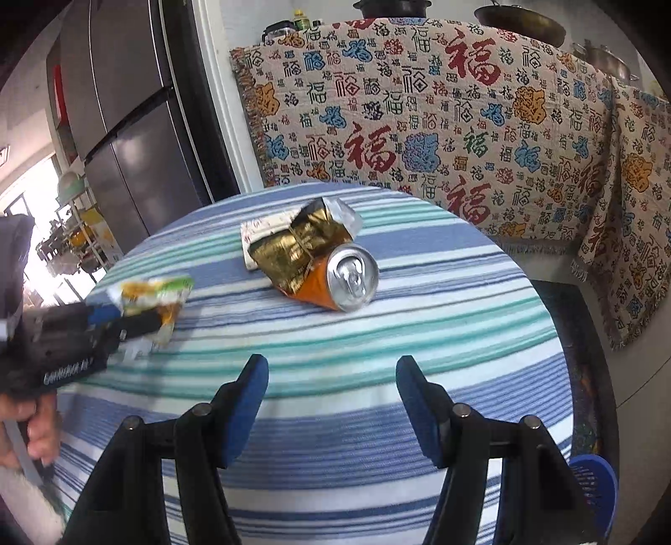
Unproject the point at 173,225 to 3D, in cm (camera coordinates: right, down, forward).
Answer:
(-31.6, -12.9, 43.5)

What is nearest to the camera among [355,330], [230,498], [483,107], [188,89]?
[230,498]

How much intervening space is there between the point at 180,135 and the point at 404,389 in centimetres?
83.0

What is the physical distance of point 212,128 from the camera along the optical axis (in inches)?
20.29

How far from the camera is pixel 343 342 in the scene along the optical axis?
0.656 ft

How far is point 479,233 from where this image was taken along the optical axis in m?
0.28

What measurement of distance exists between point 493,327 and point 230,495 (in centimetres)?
23.7

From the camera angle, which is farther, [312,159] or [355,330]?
[312,159]

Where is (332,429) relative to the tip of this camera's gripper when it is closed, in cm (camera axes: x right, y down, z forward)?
(0.0, 5.4, 2.1)

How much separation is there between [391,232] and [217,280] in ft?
0.71

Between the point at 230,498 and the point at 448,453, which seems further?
the point at 230,498

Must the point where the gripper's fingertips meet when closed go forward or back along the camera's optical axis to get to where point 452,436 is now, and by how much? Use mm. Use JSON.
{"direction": "back", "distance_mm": 63}

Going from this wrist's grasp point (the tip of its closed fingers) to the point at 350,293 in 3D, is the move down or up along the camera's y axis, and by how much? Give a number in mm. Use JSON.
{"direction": "up", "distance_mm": 33}

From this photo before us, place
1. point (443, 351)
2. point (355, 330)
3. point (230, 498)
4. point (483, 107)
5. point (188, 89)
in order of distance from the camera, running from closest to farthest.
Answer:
point (230, 498) < point (443, 351) < point (355, 330) < point (483, 107) < point (188, 89)

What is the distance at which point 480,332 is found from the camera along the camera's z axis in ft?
0.61

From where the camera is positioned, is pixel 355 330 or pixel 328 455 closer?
pixel 328 455

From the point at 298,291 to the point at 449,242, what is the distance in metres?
0.19

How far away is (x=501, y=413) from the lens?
0.439ft

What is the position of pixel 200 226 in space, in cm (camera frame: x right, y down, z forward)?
(-22.8, -11.0, 40.0)

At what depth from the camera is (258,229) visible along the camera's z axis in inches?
10.74

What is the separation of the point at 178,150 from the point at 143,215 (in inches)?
17.07

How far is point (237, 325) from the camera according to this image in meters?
0.23

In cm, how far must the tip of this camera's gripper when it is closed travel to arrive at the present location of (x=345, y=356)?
6.3

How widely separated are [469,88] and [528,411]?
0.58 m

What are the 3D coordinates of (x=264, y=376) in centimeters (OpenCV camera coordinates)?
(-3.1, 4.1, 11.4)

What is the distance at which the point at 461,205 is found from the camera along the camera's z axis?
1.873 feet

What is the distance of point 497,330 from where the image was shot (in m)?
0.18
